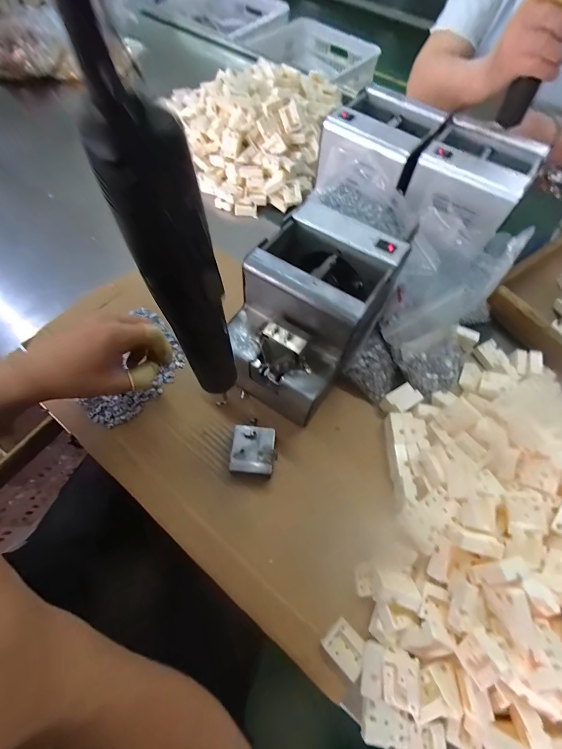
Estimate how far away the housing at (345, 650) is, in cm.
29.1
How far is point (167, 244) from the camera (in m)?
0.187
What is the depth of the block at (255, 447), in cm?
36.9
